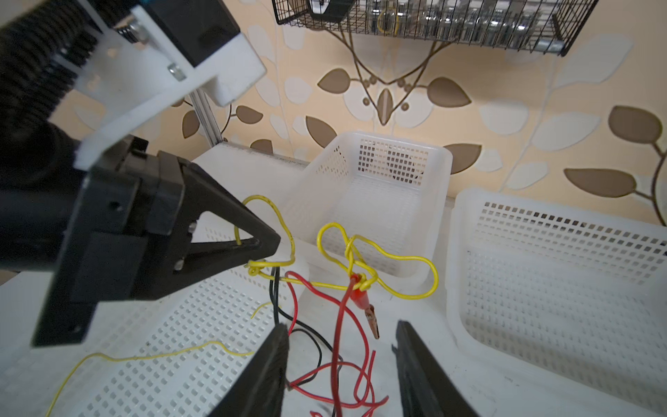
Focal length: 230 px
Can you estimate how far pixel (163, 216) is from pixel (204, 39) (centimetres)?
Roughly 7.7 cm.

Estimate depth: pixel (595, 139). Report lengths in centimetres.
Roughly 40.3 cm.

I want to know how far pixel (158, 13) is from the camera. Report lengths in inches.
Roughly 3.7 in.

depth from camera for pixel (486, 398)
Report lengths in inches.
Roughly 11.5 in.

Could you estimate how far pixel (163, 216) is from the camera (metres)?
Roughly 0.092 m.

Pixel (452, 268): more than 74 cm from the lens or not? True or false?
False.

